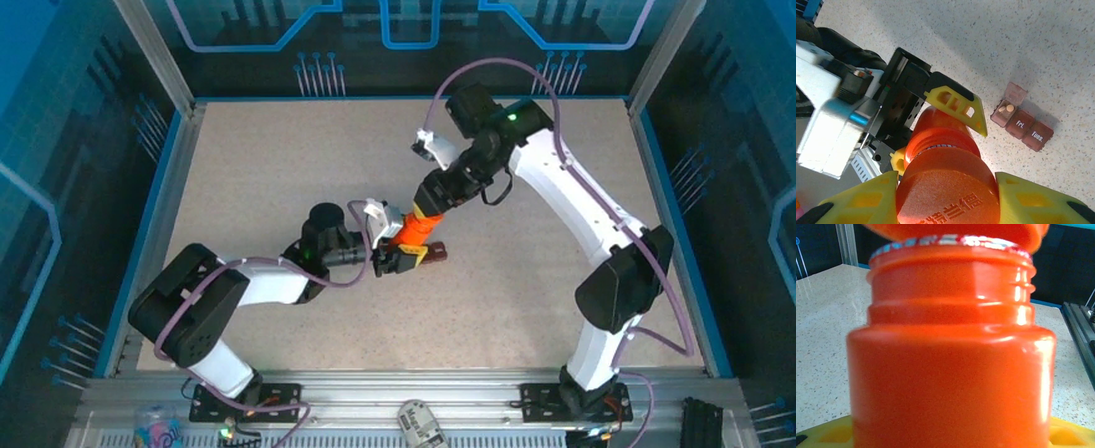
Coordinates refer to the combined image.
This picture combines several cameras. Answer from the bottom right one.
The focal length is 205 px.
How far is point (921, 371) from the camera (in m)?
0.045
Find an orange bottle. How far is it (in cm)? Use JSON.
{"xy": [952, 373], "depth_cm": 4.4}
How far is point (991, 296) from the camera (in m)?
0.049
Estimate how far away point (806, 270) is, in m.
0.584
